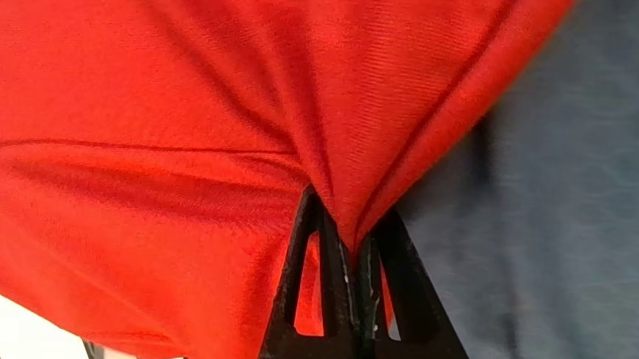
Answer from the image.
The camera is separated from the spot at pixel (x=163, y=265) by 15.1 cm.
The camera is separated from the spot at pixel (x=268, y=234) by 13.6 cm.
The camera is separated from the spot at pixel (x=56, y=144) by 15.1 cm.
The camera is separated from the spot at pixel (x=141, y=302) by 16.1 cm.
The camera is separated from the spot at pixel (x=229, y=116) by 12.8 cm.
